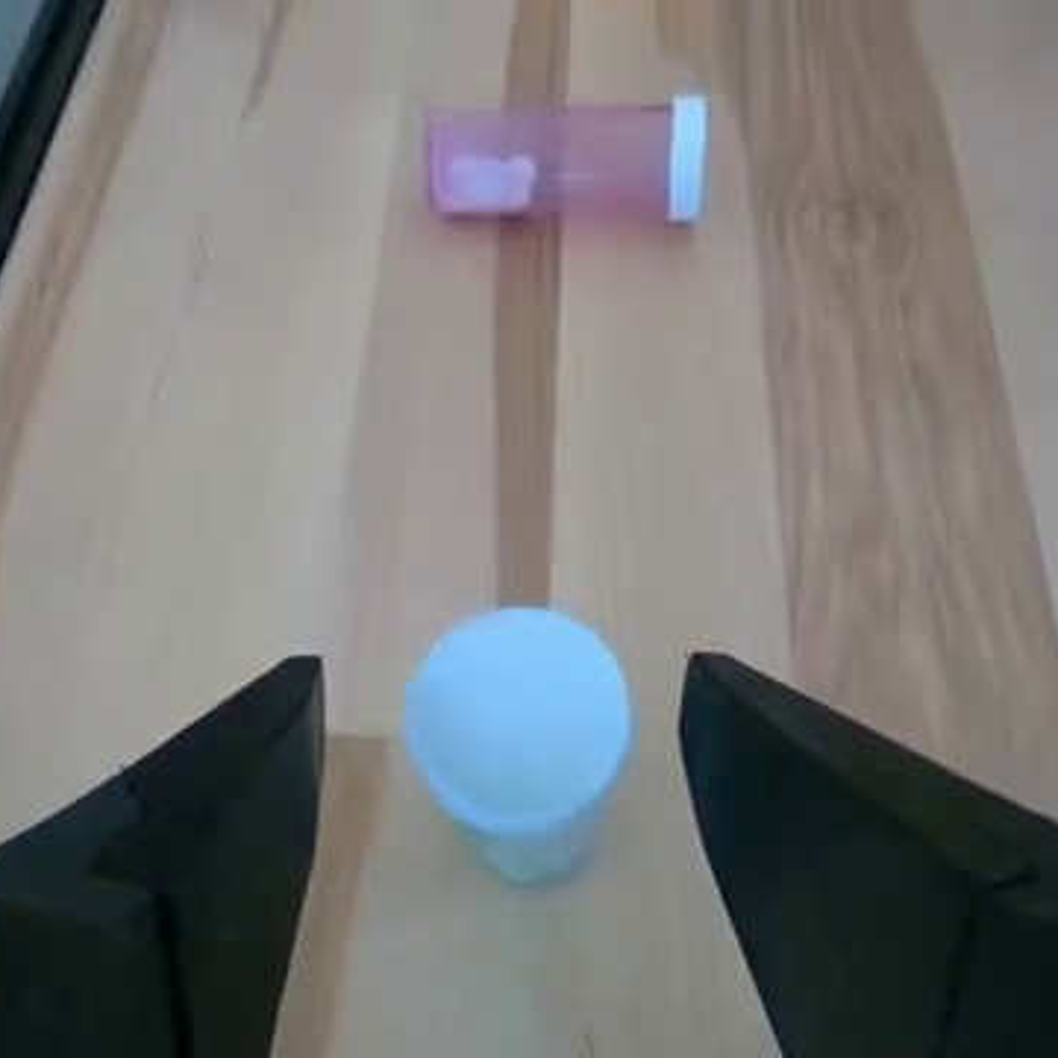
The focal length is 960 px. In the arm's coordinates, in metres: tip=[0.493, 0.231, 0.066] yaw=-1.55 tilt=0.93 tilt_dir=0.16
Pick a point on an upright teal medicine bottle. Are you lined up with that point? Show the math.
Upright teal medicine bottle: at (515, 733)
Going straight down, the gripper lands at: (515, 718)
Offset right in the image ≈ 0.000 m
Offset up in the image ≈ -0.002 m
Image right, in the arm's axes = (cos(yaw), sin(yaw)) = (cos(-1.55), sin(-1.55)) = (0.021, -1.000)
Image up, in the arm's axes = (-sin(yaw), cos(yaw)) = (1.000, 0.021)
Move = offset right · image right + offset up · image up = 0.000 · (0.021, -1.000) + (-0.002) · (1.000, 0.021) = (-0.002, 0.000) m
Target = tip + move = (0.493, 0.231) + (-0.002, 0.000) = (0.491, 0.231) m
Distance to move = √((-0.002)² + 0.000²) = 0.002 m
Lined up (within 0.02 m)? 0.002 < 0.02, so yes
